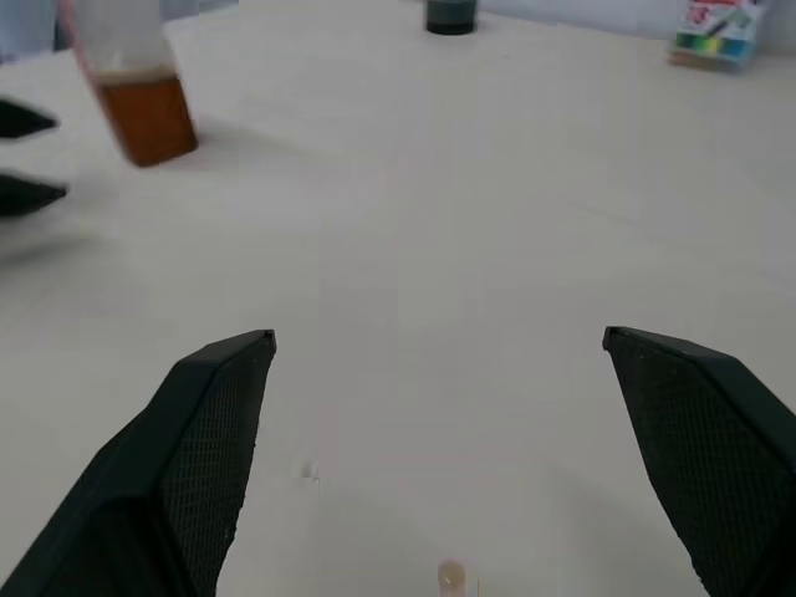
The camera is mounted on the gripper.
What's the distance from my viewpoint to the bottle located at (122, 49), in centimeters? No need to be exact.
Around 33 centimeters

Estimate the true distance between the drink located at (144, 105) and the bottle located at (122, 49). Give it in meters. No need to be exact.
Around 0.04 meters

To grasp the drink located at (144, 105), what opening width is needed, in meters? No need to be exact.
Around 0.05 meters

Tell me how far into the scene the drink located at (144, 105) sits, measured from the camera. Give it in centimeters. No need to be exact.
Around 35 centimeters

